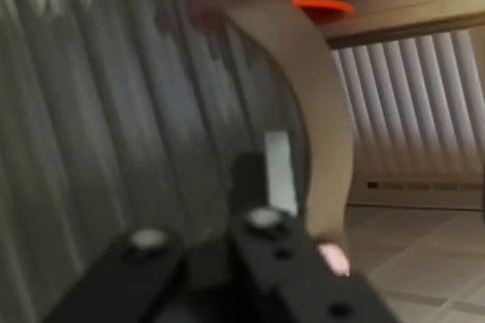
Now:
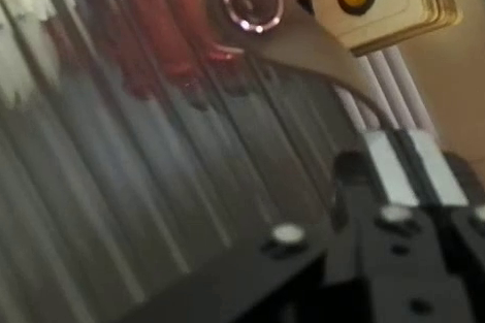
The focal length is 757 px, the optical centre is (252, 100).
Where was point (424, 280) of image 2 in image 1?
on the gripper
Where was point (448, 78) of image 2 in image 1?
out of view
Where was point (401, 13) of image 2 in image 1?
out of view
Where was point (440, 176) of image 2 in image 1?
out of view
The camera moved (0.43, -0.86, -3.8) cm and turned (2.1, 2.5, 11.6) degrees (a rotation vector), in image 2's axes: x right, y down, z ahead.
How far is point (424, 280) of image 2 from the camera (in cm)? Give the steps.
In image 1: it moves with the camera, so can't triangulate
Depth: about 10.5 cm
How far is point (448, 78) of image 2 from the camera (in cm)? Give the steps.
In image 1: out of view, so can't triangulate
Depth: about 42.0 cm
